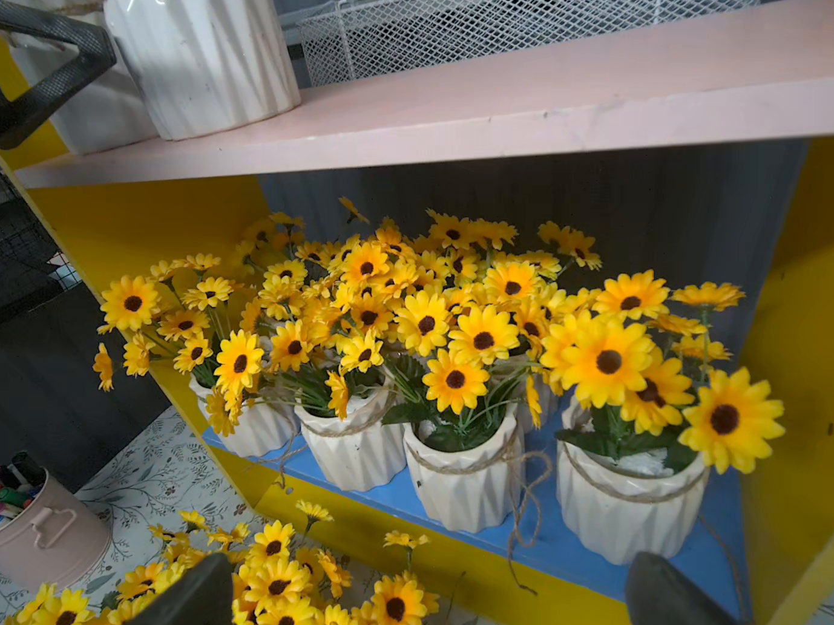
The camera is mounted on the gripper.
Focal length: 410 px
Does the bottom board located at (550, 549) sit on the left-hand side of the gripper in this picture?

nope

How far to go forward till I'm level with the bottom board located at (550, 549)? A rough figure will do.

~14 cm

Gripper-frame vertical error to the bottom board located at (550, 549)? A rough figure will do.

down by 17 cm

